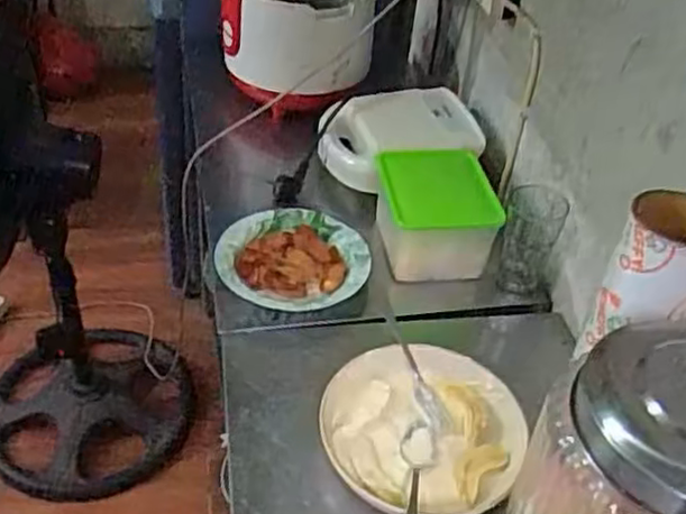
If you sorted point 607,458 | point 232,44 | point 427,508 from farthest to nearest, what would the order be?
1. point 232,44
2. point 427,508
3. point 607,458

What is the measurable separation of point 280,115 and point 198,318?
0.79 meters

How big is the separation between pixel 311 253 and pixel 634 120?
0.46 meters

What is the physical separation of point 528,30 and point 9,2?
5.606 feet

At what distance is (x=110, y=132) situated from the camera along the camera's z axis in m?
2.39

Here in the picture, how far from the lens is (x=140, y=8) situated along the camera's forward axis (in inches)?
101.07

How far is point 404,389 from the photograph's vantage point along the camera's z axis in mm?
888

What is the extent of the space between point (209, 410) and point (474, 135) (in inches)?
35.15

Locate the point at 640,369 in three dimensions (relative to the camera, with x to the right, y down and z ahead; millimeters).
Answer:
(229, 87, 590)

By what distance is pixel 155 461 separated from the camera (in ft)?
5.42

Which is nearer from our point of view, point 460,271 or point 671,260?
point 671,260

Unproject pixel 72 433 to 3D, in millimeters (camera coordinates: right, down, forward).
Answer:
(-606, 396, 1700)

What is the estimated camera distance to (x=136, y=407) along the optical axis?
5.717ft

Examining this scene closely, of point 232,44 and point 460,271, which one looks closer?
point 460,271

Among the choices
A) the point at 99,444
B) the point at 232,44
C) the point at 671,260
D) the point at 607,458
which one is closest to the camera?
the point at 607,458

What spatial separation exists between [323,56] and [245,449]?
2.301 feet

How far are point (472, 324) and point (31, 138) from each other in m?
0.90

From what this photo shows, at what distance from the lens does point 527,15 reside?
1079 millimetres

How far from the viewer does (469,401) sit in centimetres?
91.5

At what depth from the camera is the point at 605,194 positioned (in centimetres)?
92.8

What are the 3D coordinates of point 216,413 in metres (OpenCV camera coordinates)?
(-0.284, 0.350, 1.699)

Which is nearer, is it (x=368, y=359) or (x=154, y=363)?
(x=368, y=359)

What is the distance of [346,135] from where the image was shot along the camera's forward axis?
48.45 inches
